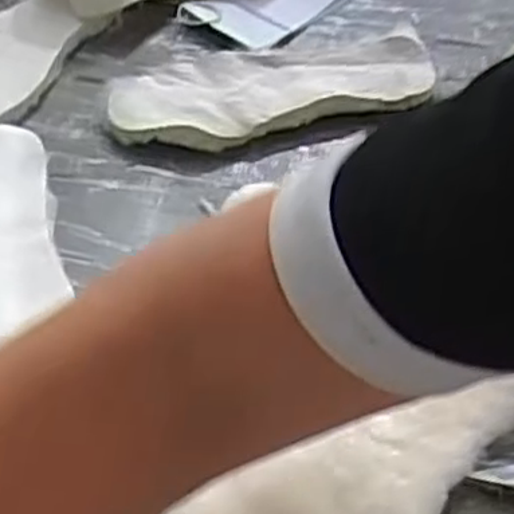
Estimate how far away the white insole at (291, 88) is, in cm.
74.5
